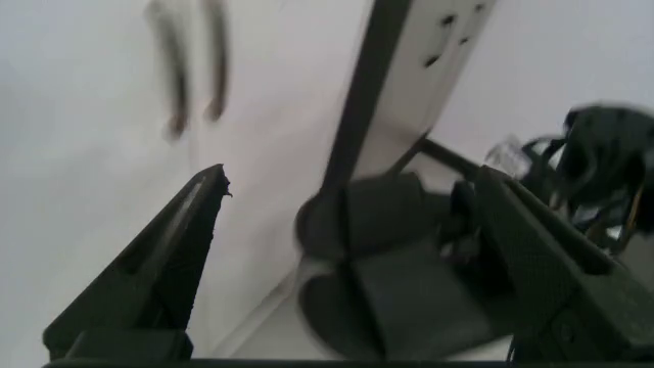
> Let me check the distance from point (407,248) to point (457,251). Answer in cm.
4.7
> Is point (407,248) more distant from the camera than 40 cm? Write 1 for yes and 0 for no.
0
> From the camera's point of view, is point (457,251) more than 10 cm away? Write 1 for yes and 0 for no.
1
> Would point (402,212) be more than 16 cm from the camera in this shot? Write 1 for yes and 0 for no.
1
